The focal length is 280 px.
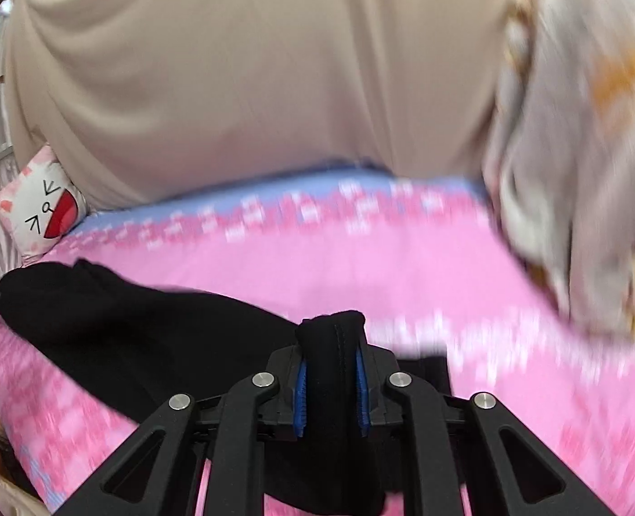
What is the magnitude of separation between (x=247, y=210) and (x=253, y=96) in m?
0.204

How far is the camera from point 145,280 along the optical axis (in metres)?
0.375

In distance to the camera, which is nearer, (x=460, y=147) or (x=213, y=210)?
(x=460, y=147)

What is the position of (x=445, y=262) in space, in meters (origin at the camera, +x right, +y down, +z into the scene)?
(0.144, 0.005, 0.298)

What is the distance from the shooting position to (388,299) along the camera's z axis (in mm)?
271

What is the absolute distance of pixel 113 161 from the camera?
0.550 m

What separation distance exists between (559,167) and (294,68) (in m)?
0.414

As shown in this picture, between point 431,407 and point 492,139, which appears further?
point 492,139

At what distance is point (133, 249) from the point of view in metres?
0.472

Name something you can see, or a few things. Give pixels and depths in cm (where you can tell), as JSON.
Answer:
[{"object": "cushion", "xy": [40, 205]}, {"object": "cover", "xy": [424, 277], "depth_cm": 28.6}]

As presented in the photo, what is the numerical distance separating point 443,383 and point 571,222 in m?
0.260

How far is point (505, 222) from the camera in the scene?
1.005 feet

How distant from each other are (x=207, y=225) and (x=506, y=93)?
529mm

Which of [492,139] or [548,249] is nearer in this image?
[548,249]

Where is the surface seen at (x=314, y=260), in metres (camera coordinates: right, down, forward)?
(-0.004, 0.004, 0.342)

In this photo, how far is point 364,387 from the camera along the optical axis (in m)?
0.078

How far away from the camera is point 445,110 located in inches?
14.83

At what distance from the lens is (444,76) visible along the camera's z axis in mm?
339
